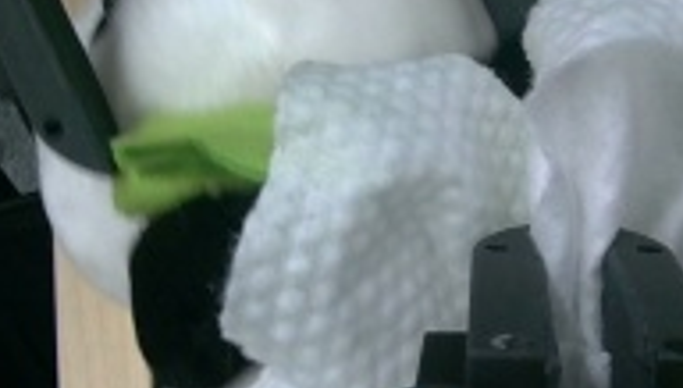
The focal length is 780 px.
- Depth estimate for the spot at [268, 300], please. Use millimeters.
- Approx. 96 mm.
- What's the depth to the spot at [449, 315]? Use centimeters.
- Approx. 10.4 cm.
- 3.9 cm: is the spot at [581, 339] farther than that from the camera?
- Yep.
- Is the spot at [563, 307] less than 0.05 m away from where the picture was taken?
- Nope.
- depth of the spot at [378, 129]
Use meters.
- Approx. 0.102 m.
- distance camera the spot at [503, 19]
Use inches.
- Approx. 6.3 in.
